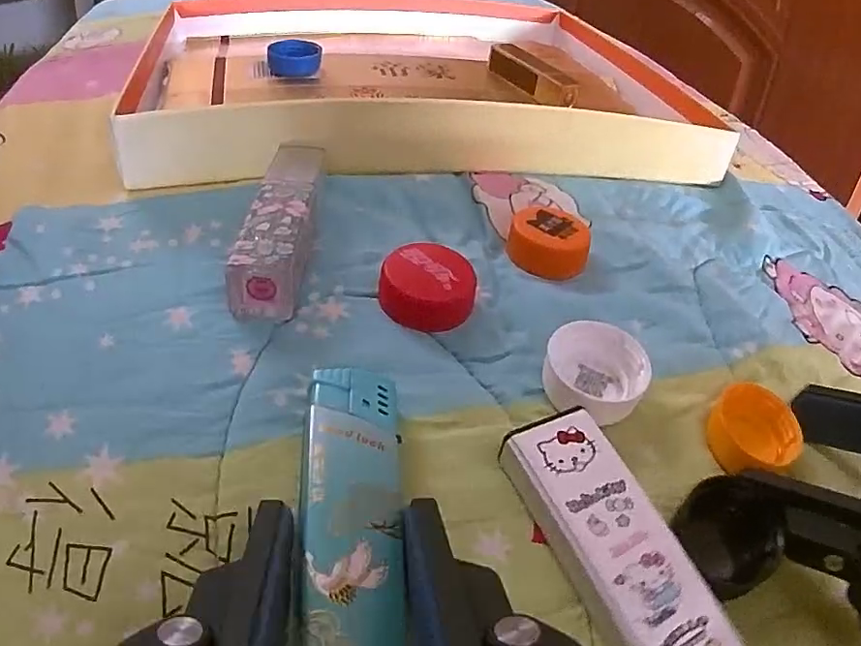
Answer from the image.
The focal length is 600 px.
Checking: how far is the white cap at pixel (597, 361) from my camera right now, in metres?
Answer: The depth is 0.157 m.
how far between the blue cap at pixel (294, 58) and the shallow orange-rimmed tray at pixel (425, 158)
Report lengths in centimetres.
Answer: It's about 11.2 cm.
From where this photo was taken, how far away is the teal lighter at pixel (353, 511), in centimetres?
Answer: Estimated at 12.1 cm.
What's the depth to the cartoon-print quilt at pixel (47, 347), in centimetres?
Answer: That's 16.1 cm.
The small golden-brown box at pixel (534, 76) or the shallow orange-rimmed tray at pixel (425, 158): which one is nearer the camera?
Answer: The shallow orange-rimmed tray is closer.
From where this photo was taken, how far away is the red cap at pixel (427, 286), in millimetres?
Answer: Looks like 173 mm.
